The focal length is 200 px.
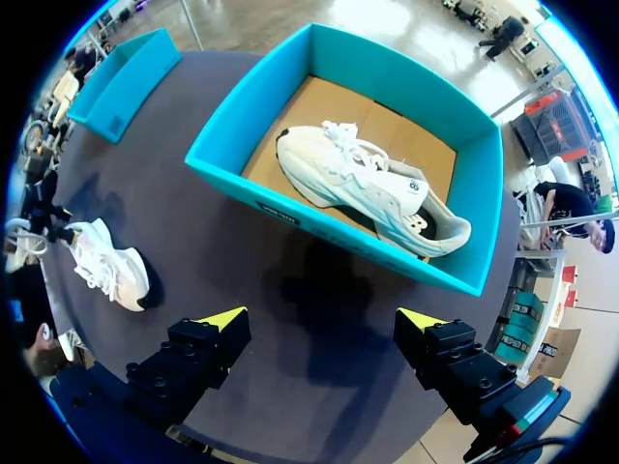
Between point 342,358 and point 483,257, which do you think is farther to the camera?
point 342,358

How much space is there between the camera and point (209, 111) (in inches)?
11.79

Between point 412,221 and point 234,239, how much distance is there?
27.2 centimetres

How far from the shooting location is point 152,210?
11.01 inches

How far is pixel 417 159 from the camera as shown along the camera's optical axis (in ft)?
1.104

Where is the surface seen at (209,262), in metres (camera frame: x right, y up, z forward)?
(-0.183, -0.040, 0.291)

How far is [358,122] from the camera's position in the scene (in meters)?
0.325

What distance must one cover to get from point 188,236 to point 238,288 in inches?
4.90

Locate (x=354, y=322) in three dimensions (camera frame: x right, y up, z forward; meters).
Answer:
(0.051, -0.139, 0.313)

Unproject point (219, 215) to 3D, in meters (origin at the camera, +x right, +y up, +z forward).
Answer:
(-0.167, 0.037, 0.296)

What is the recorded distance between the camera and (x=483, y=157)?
0.256 metres

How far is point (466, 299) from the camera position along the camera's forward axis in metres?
0.341

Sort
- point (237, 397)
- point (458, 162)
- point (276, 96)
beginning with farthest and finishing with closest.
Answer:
point (458, 162)
point (237, 397)
point (276, 96)

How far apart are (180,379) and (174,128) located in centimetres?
45.0

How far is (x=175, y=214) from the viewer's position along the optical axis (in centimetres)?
28.6

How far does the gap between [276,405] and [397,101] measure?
2.059 feet

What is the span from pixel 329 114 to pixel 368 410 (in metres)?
0.592

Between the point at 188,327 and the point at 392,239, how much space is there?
266 millimetres

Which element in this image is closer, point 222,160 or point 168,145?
point 222,160

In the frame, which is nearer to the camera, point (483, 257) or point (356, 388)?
point (483, 257)

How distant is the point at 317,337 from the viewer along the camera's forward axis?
30.5 centimetres

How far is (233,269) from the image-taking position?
0.295 m

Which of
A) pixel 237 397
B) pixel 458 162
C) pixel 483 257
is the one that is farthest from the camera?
pixel 458 162
